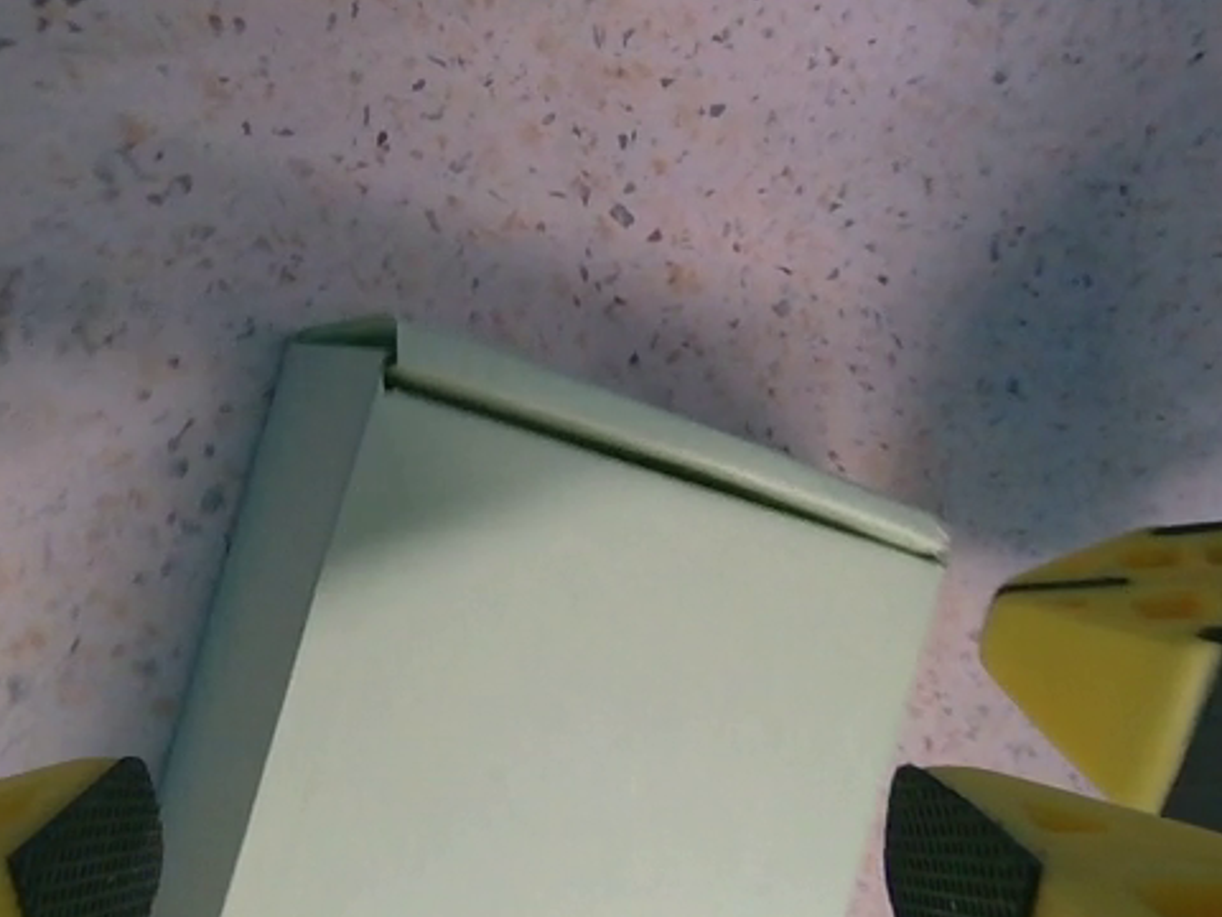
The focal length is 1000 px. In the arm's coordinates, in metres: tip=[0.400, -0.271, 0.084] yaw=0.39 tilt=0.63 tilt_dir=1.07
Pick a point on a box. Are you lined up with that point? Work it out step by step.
Box: pixel (535, 750)
Spot straight below the gripper: (390, 705)
Offset right in the image ≈ 0.020 m
Offset up in the image ≈ -0.009 m
Image right, in the arm's axes = (cos(yaw), sin(yaw)) = (cos(0.39), sin(0.39)) = (0.925, 0.380)
Image up, in the arm's axes = (-sin(yaw), cos(yaw)) = (-0.380, 0.925)
Move = offset right × image right + offset up × image up = 0.020 × (0.925, 0.380) + (-0.009) × (-0.380, 0.925) = (0.022, -0.001) m
Goal = tip + move = (0.400, -0.271) + (0.022, -0.001) = (0.422, -0.272) m
Length of the move = √(0.022² + (-0.001)²) = 0.022 m
Lined up (within 0.02 m)? 0.022 ≥ 0.02, so no
